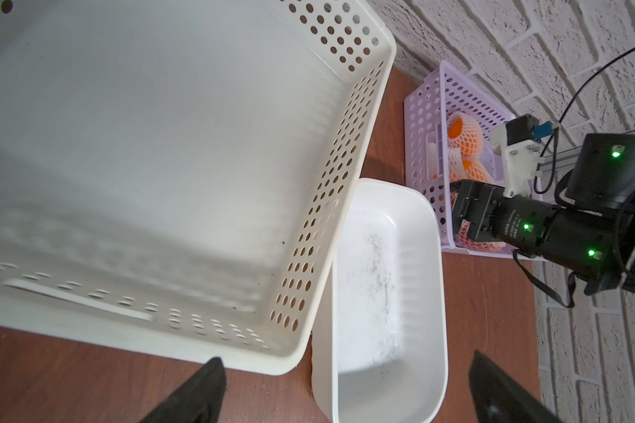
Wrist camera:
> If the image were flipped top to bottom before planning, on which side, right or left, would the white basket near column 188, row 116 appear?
Left
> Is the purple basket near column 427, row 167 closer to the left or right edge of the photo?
Right
